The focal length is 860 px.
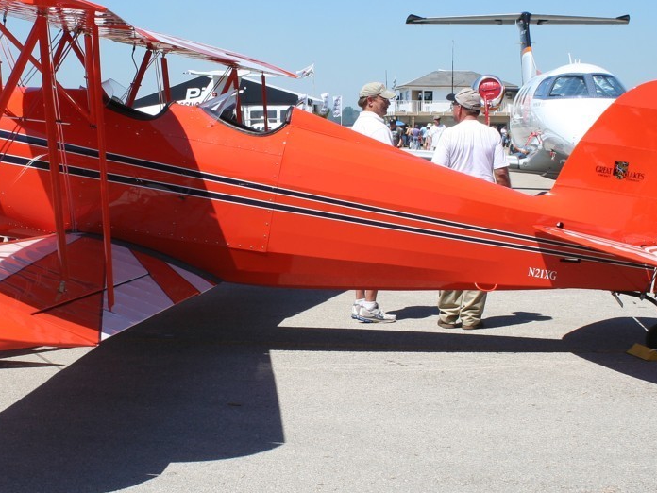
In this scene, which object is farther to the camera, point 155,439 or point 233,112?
point 233,112

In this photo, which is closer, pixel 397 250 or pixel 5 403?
pixel 5 403

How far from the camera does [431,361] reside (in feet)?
21.9

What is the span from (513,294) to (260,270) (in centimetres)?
426

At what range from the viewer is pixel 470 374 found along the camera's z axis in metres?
6.34

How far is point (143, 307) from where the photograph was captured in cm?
537

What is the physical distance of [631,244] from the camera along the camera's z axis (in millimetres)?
6501

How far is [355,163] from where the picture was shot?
650 cm

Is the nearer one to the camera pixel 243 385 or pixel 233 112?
pixel 243 385

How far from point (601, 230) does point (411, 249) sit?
4.61 feet

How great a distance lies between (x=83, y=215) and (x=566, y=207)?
3673 mm

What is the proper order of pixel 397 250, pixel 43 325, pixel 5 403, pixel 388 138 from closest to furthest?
pixel 43 325 < pixel 5 403 < pixel 397 250 < pixel 388 138

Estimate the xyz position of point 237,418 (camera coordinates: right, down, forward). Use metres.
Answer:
(-0.56, 1.05, 5.26)

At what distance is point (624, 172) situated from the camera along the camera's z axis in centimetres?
650

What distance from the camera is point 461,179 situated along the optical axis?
6568 millimetres

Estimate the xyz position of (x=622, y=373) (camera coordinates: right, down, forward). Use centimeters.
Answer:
(211, 91, 646)

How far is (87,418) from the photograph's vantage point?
203 inches

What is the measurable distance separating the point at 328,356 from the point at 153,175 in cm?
195

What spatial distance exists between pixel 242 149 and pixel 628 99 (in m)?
2.86

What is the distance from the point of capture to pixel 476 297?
7741 millimetres

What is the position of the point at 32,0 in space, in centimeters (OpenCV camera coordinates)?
(-171, -142, 479)

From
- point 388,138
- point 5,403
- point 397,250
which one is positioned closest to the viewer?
point 5,403

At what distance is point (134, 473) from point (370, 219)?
9.16ft
